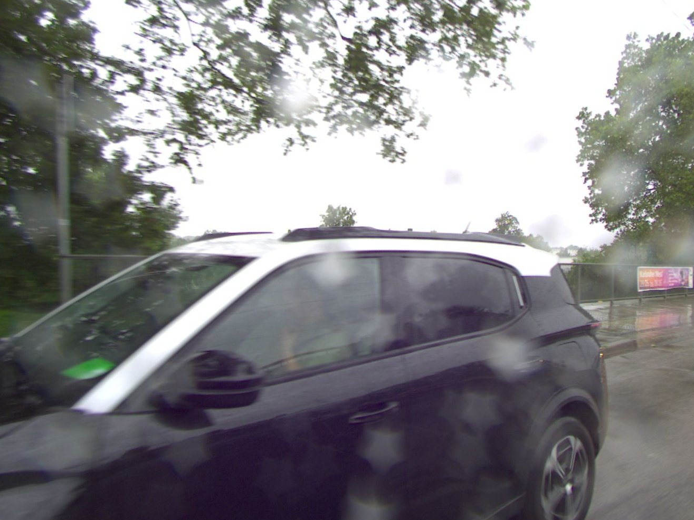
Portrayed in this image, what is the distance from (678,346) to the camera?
28.5ft

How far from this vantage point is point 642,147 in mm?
28615

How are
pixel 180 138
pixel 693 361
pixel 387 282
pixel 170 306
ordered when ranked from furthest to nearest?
pixel 180 138
pixel 693 361
pixel 170 306
pixel 387 282

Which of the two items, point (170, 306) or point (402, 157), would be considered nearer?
point (170, 306)

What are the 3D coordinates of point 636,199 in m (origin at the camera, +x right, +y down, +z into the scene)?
(18.04, -3.66, 31.97)

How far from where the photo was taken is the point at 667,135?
90.8ft

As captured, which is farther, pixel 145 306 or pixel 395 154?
pixel 395 154

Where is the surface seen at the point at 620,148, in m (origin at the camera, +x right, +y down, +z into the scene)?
(14.30, -5.58, 26.78)

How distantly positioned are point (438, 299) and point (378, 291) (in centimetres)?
103

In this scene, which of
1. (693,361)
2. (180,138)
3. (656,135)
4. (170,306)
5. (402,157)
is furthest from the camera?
(656,135)

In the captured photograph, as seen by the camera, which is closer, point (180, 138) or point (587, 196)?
point (180, 138)

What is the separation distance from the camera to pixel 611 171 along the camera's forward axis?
27.7 m

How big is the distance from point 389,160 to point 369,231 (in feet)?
27.5

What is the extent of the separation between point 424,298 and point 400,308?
0.44 metres

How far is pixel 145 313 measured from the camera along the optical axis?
2.74 m

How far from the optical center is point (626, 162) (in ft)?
91.1

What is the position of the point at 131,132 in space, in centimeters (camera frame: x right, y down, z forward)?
(-370, -211, 919)

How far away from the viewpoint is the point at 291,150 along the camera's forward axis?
40.1ft

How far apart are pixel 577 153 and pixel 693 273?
38.1 ft

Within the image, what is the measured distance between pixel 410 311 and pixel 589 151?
28597 millimetres

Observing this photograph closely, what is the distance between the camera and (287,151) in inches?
512

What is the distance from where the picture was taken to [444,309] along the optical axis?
10.9 ft

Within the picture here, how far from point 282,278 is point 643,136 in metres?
30.9
